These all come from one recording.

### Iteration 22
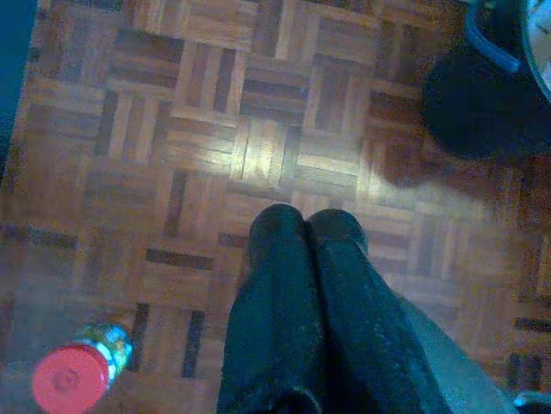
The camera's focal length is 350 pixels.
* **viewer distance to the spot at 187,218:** 62.6cm
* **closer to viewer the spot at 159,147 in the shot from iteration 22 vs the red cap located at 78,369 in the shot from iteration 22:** the red cap located at 78,369 in the shot from iteration 22

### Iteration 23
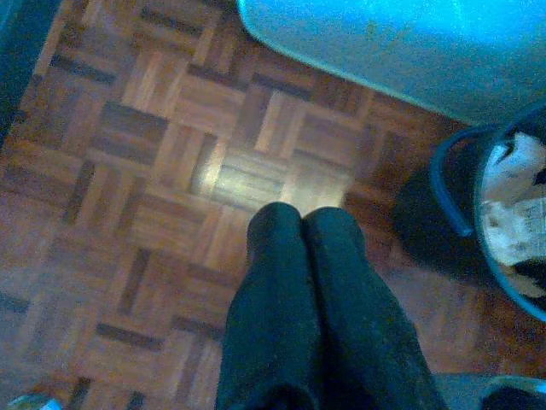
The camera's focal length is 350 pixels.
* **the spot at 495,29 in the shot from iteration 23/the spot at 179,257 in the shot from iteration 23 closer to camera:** the spot at 495,29 in the shot from iteration 23

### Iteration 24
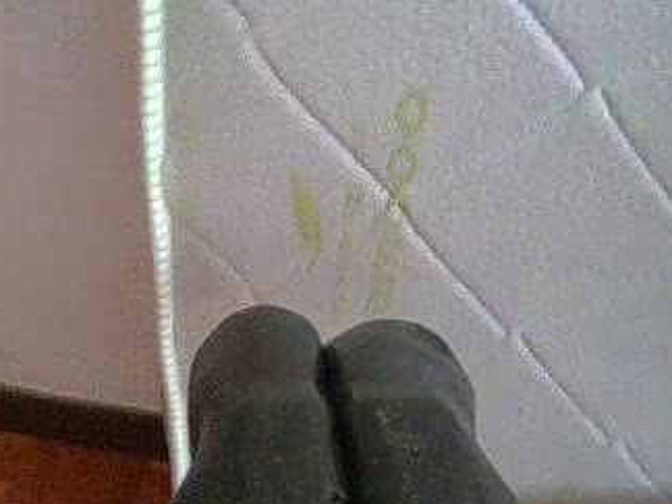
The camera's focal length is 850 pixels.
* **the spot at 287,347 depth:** 8.6cm
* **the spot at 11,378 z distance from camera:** 77.7cm
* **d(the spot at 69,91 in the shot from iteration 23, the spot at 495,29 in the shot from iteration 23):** 69.6cm
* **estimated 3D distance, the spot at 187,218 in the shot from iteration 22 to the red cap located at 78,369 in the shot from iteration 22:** 27.9cm

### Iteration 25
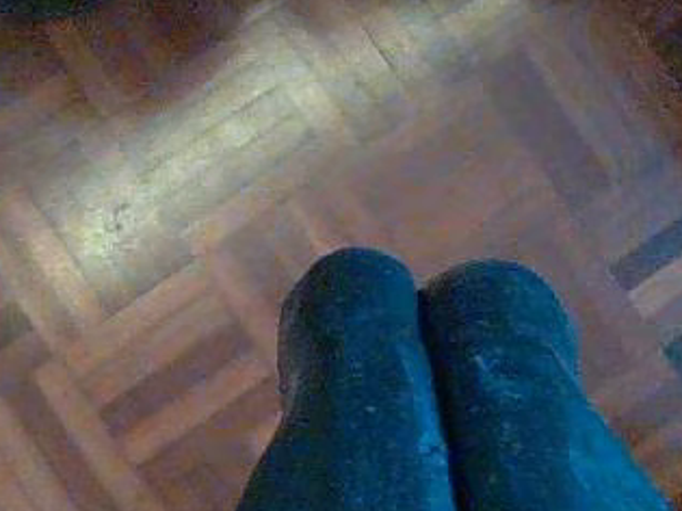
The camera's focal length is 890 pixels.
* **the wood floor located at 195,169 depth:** 65.7cm
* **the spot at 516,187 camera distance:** 65.8cm
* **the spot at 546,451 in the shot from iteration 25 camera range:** 6.2cm
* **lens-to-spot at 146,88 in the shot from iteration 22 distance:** 62.7cm
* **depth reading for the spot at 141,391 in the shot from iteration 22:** 61.6cm
